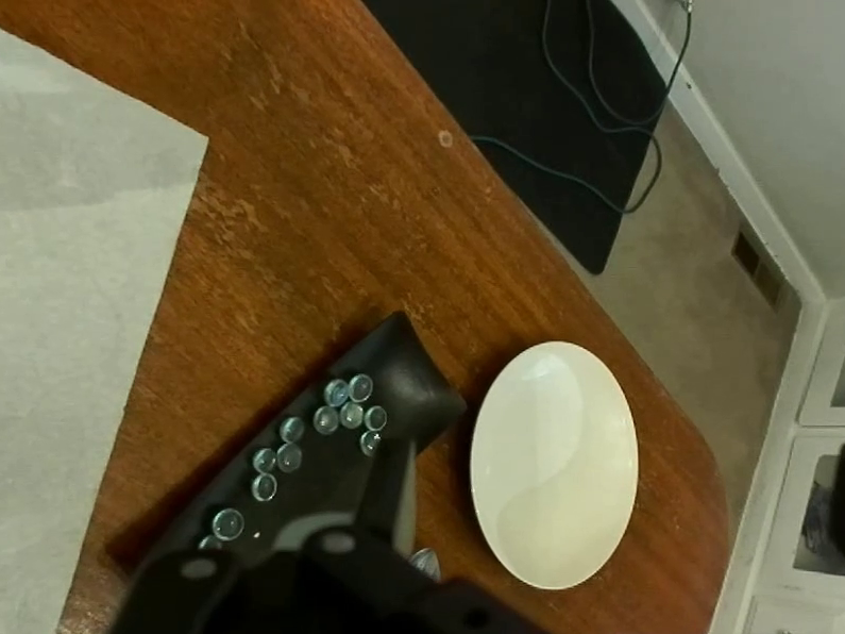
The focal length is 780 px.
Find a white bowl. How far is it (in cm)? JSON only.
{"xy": [554, 443], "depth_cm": 72.5}
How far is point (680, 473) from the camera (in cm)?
86.9
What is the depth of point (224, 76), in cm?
53.0
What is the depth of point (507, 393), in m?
0.671
